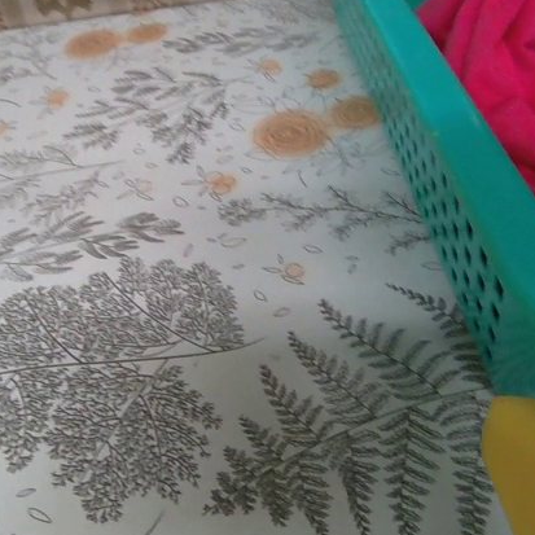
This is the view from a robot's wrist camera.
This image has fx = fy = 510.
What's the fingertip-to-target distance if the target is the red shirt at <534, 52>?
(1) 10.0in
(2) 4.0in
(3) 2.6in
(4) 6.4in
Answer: 4
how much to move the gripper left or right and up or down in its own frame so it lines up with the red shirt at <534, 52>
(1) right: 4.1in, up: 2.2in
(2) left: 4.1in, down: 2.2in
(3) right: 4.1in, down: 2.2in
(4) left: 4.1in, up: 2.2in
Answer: 1
